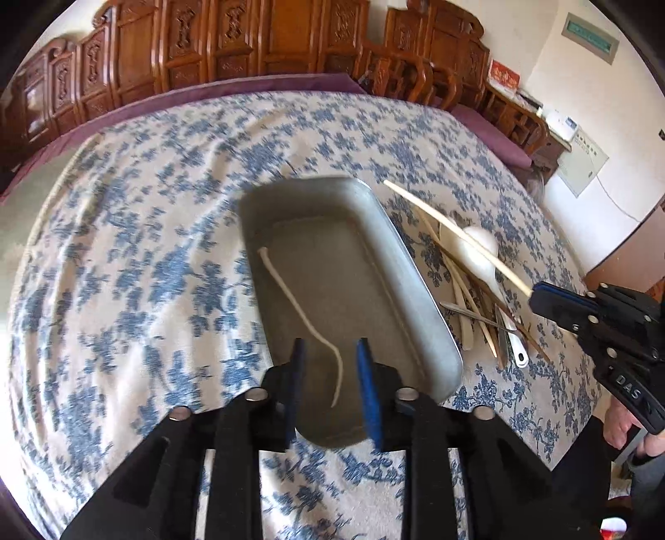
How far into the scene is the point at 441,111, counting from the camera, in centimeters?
58.2 centimeters
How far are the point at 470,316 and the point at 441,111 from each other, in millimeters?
671 millimeters
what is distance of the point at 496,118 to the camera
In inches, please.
39.9 inches
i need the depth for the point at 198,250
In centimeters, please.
21.8 centimeters
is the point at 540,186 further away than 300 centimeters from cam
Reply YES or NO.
NO
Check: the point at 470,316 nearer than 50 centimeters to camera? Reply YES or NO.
YES
